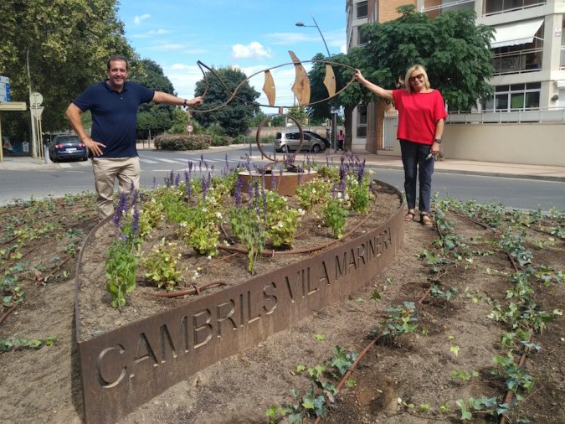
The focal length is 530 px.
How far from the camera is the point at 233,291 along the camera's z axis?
3011 millimetres

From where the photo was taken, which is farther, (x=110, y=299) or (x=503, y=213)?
(x=503, y=213)

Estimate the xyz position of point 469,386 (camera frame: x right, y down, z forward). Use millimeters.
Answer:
(995, 926, 2835)

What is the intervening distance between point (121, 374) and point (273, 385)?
807 mm

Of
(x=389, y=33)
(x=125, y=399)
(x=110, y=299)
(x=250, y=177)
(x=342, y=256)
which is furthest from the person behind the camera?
(x=389, y=33)

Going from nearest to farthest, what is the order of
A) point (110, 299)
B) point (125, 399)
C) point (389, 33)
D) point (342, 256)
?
point (125, 399) < point (110, 299) < point (342, 256) < point (389, 33)

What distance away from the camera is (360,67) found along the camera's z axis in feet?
81.6

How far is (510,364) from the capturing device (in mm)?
2876

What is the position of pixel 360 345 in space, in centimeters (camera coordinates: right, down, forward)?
(48, 82, 328)

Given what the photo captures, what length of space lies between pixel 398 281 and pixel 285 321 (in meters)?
1.43

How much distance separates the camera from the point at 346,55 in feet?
98.2

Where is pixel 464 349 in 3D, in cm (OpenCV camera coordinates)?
(111, 84, 325)

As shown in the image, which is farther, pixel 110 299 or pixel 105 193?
pixel 105 193

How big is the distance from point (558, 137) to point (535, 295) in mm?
19904

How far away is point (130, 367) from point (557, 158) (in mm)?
22633

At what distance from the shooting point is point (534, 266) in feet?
16.0

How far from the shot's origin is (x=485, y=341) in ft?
11.0

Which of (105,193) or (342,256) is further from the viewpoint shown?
(105,193)

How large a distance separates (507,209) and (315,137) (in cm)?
3073

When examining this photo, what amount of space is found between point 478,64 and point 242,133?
49847 millimetres

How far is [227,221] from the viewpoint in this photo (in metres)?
5.15

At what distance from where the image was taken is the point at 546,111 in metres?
22.5

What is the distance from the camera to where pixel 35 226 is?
22.2 feet
